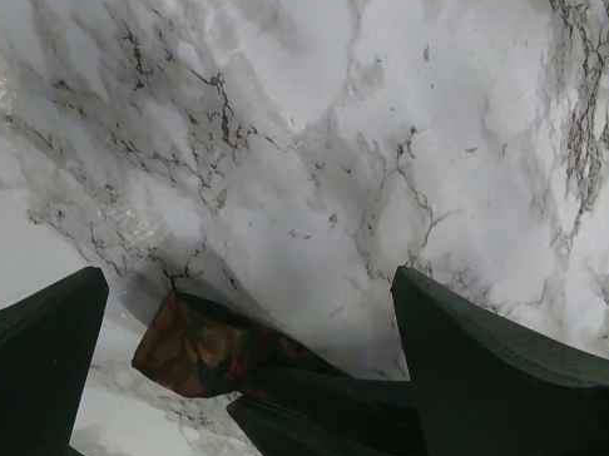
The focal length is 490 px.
The depth of point [164, 338] is twenty centimetres.
From the viewpoint of this photo, point [216, 376] is twenty centimetres away.
Of point [18, 212] and point [463, 11], the more distant from the viewpoint is point [463, 11].
Relative to the camera, point [406, 85] sits at a depth of twenty-one centimetres.
Out of point [130, 159] and point [203, 302], the one further from the camera is point [203, 302].
As the crow flies, point [463, 11] to point [203, 302] is seventeen centimetres.
